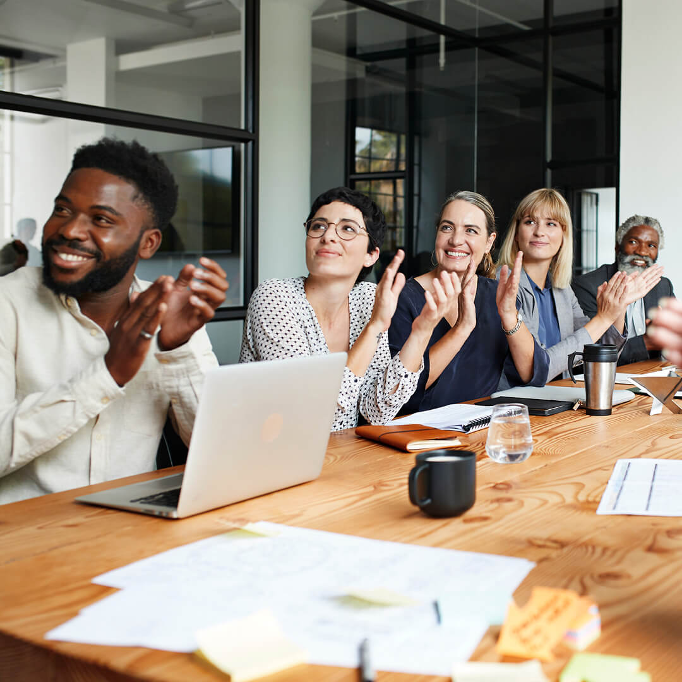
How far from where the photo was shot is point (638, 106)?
5355 millimetres

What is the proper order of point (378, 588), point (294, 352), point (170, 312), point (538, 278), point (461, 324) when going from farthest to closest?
point (538, 278) > point (461, 324) > point (294, 352) > point (170, 312) > point (378, 588)

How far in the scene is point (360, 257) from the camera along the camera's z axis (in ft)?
7.45

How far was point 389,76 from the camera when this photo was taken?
5672mm

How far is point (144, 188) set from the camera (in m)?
1.90

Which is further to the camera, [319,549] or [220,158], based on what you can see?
[220,158]

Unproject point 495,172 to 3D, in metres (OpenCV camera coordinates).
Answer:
(1.20, -1.31, 6.11)

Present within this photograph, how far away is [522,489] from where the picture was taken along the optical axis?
129 centimetres

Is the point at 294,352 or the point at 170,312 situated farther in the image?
the point at 294,352

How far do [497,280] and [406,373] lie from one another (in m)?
1.24

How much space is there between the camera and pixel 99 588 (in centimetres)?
86

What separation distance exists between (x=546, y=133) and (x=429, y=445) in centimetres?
505

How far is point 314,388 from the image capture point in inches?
48.6

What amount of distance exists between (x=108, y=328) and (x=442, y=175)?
4.56 metres

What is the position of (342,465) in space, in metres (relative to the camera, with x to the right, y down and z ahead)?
(0.00, 0.23, 1.47)

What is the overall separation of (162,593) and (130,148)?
1934 millimetres

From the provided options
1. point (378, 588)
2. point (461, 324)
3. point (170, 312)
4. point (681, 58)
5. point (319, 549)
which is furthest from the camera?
point (681, 58)

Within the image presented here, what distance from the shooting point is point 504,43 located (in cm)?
612

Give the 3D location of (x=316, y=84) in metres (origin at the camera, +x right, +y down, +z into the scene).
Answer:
(-0.16, -1.72, 5.27)

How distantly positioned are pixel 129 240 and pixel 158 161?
1.68ft

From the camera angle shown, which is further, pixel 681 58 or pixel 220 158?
pixel 681 58

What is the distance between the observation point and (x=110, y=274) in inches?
68.4

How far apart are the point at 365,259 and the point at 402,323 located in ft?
1.14
